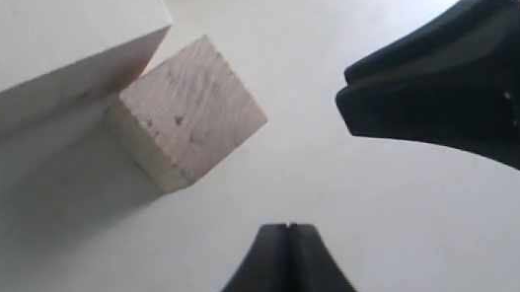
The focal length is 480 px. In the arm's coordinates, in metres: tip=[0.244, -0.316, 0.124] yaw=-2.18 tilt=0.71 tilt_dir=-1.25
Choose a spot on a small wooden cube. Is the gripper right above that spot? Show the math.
Small wooden cube: pixel (185, 115)
Spot straight below the gripper: (159, 241)
Error right in the picture: about -0.004 m
Error up in the picture: about 0.055 m
Picture right, in the arm's axes = (cos(yaw), sin(yaw)) = (cos(-2.18), sin(-2.18)) = (-0.572, -0.820)
Picture up, in the arm's axes = (-sin(yaw), cos(yaw)) = (0.820, -0.572)
Move = error right * picture right + error up * picture up = -0.004 * (-0.572, -0.820) + 0.055 * (0.820, -0.572) = (0.047, -0.028) m
New position = tip + move = (0.244, -0.316) + (0.047, -0.028) = (0.291, -0.344) m
Length of the move = sqrt(0.047^2 + (-0.028)^2) = 0.055 m
Lined up (within 0.02 m)? 0.055 >= 0.02, so no
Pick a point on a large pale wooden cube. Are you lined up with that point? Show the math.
Large pale wooden cube: pixel (73, 19)
Spot straight below the gripper: (159, 241)
Error right in the picture: about -0.052 m
Error up in the picture: about 0.077 m
Picture right, in the arm's axes = (cos(yaw), sin(yaw)) = (cos(-2.18), sin(-2.18)) = (-0.572, -0.820)
Picture up, in the arm's axes = (-sin(yaw), cos(yaw)) = (0.820, -0.572)
Move = error right * picture right + error up * picture up = -0.052 * (-0.572, -0.820) + 0.077 * (0.820, -0.572) = (0.093, -0.001) m
New position = tip + move = (0.244, -0.316) + (0.093, -0.001) = (0.337, -0.317) m
Length of the move = sqrt(0.093^2 + (-0.001)^2) = 0.093 m
Lined up (within 0.02 m)? 0.093 >= 0.02, so no
